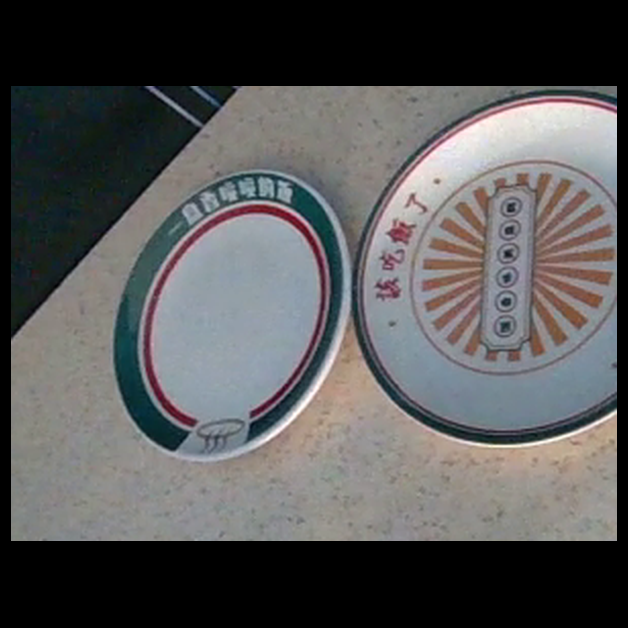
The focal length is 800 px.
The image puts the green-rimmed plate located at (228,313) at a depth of 49.9 centimetres.
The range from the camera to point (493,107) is 41.7 centimetres.
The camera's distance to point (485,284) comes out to 40.3 centimetres.
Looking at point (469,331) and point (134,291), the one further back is point (134,291).
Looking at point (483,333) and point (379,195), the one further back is point (379,195).
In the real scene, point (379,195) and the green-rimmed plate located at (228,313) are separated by 11.8 centimetres, point to point.
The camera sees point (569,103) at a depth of 39.5 centimetres.
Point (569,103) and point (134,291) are 29.3 centimetres apart.
